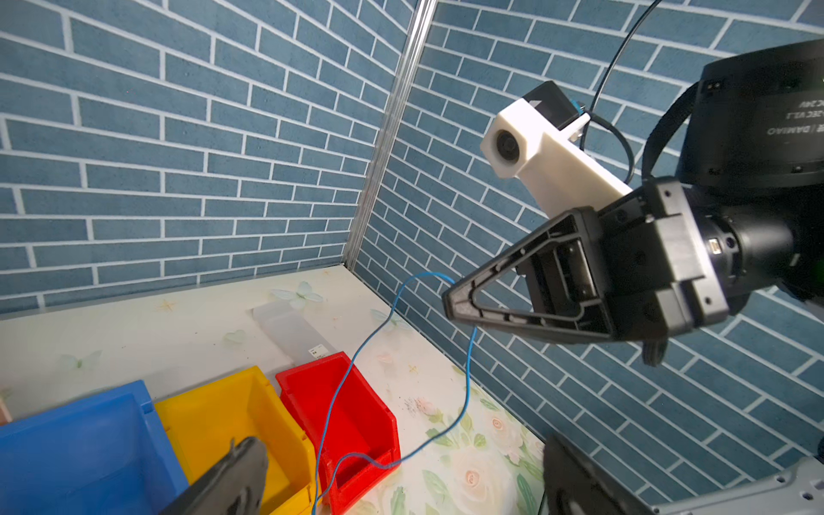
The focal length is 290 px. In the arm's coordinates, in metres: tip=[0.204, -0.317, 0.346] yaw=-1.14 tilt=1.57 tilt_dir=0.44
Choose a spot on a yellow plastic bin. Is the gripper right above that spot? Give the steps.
Yellow plastic bin: at (236, 408)
Where the gripper would land: below the image
Gap right in the image ≈ -0.120 m
Gap up in the image ≈ 0.217 m
Image right, in the arm's axes = (cos(yaw), sin(yaw)) = (cos(-1.14), sin(-1.14)) = (0.418, -0.909)
Image up, in the arm's axes = (-sin(yaw), cos(yaw)) = (0.909, 0.418)
Move = gap right × image right + gap up × image up = -0.120 × (0.418, -0.909) + 0.217 × (0.909, 0.418) = (0.147, 0.200) m
Goal = tip + move = (0.204, -0.317) + (0.147, 0.200) = (0.351, -0.117) m
Distance to move = √(0.147² + 0.200²) = 0.248 m
Lined up (within 0.02 m)? 0.248 ≥ 0.02, so no
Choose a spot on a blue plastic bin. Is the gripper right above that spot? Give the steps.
Blue plastic bin: at (87, 458)
Where the gripper would land: below the image
Gap right in the image ≈ -0.217 m
Gap up in the image ≈ 0.115 m
Image right, in the arm's axes = (cos(yaw), sin(yaw)) = (cos(-1.14), sin(-1.14)) = (0.418, -0.909)
Image up, in the arm's axes = (-sin(yaw), cos(yaw)) = (0.909, 0.418)
Move = gap right × image right + gap up × image up = -0.217 × (0.418, -0.909) + 0.115 × (0.909, 0.418) = (0.014, 0.245) m
Goal = tip + move = (0.204, -0.317) + (0.014, 0.245) = (0.218, -0.072) m
Distance to move = √(0.014² + 0.245²) = 0.245 m
Lined up (within 0.02 m)? 0.245 ≥ 0.02, so no
